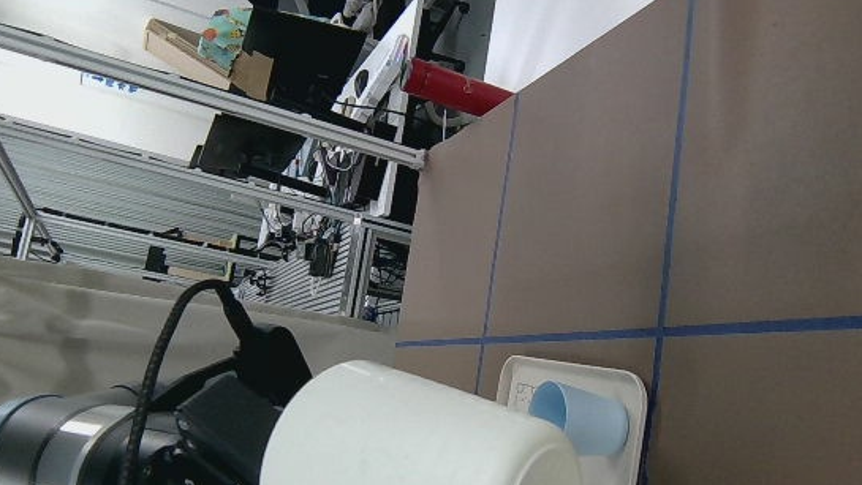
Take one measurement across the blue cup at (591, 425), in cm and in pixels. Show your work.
True span: about 10.2 cm
Edges: (531, 405), (627, 437)
Span in pixels = sqrt((627 - 531)^2 + (437 - 405)^2) = 101 px
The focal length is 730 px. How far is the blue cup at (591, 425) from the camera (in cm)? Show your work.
Distance = focal length * true span / span in pixels = 730 * 10.2 / 101 = 73.7 cm
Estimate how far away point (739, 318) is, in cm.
64.2
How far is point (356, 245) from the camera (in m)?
2.071
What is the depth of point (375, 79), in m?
2.396
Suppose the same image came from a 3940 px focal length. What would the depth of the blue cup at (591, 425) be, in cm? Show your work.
Distance = focal length * true span / span in pixels = 3940 * 10.2 / 101 = 397.9 cm
